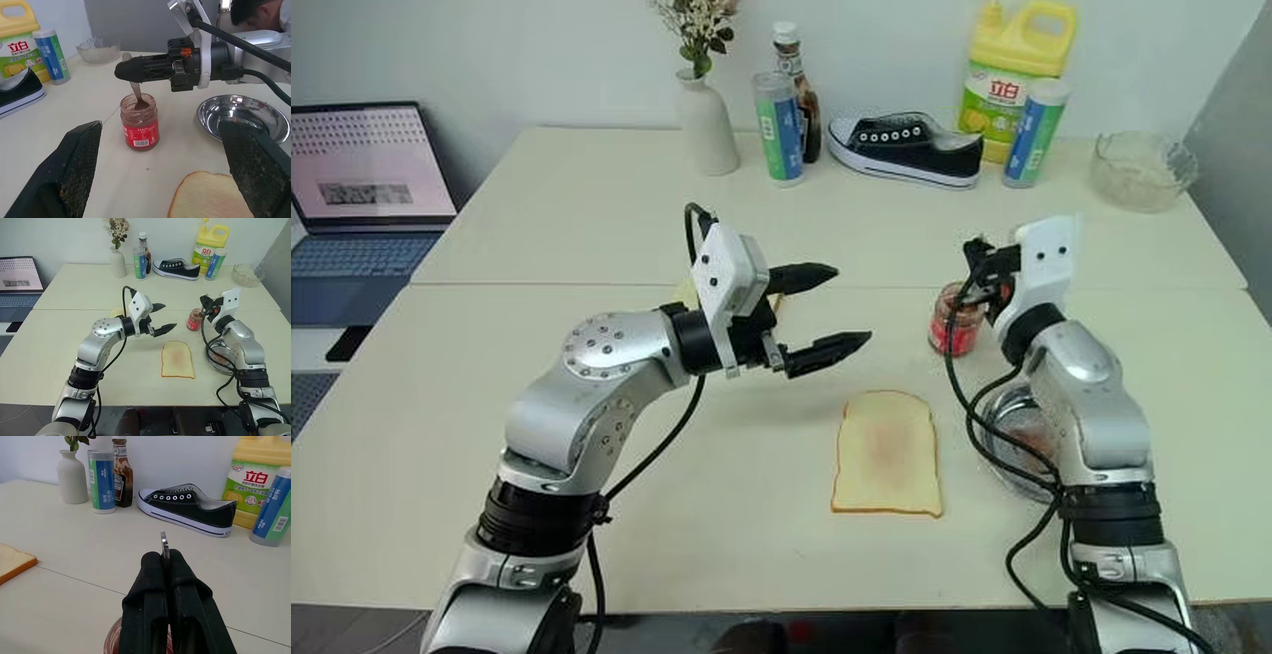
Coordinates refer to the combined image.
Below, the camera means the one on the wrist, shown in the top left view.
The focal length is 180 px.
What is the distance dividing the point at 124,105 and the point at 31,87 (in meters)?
0.32

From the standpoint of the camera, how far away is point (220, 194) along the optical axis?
8.22 inches

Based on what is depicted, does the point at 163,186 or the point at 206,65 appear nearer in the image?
the point at 206,65

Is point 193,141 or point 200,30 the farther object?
point 193,141

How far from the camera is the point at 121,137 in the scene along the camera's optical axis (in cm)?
32.0

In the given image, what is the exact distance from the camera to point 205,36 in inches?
7.16

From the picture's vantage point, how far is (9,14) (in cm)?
48.3

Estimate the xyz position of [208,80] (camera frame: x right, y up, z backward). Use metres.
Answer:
(0.072, 0.034, -0.204)

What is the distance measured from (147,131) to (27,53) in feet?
1.46

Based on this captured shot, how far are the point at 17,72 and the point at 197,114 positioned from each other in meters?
0.49

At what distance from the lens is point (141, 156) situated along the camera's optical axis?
282 millimetres

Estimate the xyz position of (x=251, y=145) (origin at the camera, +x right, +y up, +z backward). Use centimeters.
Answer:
(4.2, -1.4, -7.0)

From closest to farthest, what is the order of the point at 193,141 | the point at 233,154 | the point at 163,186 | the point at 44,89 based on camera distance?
the point at 233,154 → the point at 163,186 → the point at 193,141 → the point at 44,89

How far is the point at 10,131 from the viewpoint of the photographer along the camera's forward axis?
0.37m

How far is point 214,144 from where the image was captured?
11.21 inches

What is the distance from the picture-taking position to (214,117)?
32.7cm

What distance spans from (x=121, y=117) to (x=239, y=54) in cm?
16.8

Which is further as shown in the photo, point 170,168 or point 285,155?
point 170,168

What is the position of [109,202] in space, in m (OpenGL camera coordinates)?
(-0.045, -0.116, -0.225)

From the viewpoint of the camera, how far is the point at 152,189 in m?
0.23

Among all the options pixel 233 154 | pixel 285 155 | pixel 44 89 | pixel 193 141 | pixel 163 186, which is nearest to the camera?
pixel 285 155

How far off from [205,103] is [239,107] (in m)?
0.06

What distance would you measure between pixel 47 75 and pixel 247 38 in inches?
21.45
